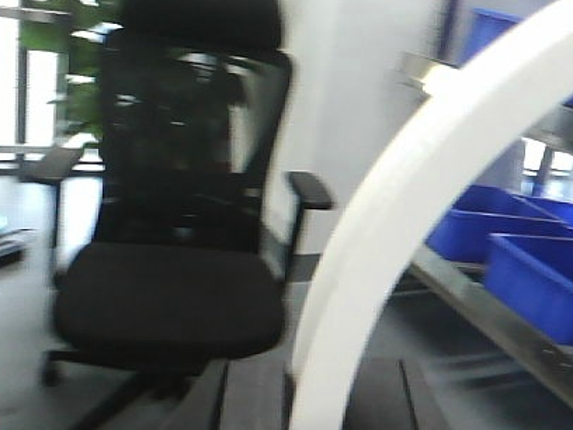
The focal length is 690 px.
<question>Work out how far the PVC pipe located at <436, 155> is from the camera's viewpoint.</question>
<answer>3.3 inches</answer>
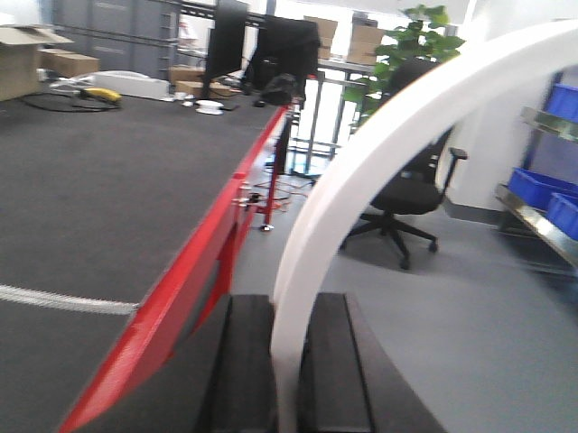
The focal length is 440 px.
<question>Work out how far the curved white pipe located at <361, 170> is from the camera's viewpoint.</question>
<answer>3.4 inches</answer>
